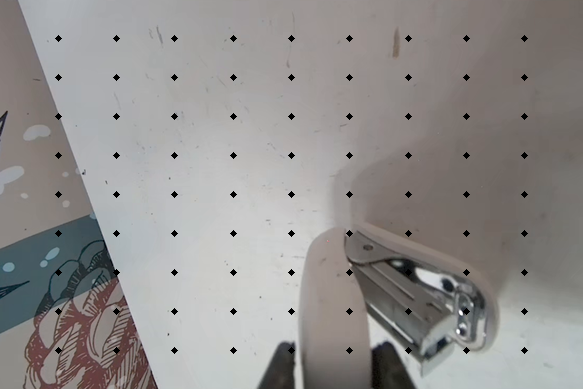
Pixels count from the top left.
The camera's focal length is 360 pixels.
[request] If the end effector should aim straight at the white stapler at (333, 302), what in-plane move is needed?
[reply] 2 mm to the right, 13 mm up.
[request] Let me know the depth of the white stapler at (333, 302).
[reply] 95 mm.
